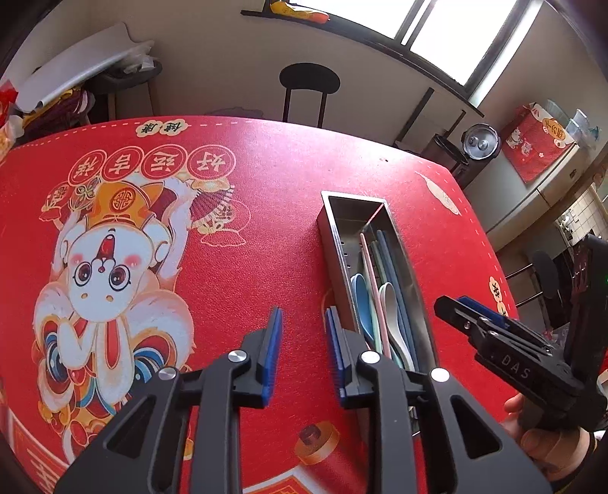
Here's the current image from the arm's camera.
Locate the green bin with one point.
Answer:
No green bin in view
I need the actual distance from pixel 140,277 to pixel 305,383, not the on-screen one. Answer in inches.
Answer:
7.6 inches
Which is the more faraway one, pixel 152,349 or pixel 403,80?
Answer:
Pixel 403,80
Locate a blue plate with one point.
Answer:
Not in this picture
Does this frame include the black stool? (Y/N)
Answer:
Y
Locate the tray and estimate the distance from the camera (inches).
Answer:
330,227, 9.6 inches
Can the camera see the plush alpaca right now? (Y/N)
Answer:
N
